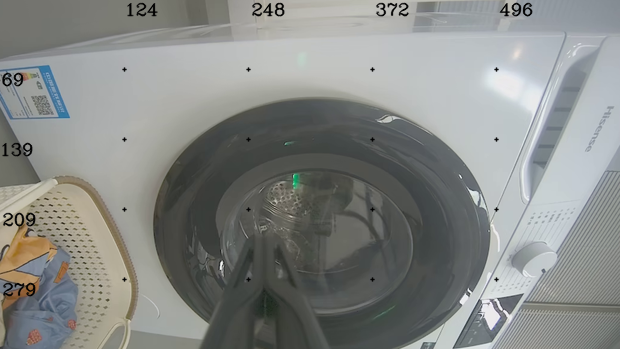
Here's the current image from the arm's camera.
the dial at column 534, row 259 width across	0.05 m
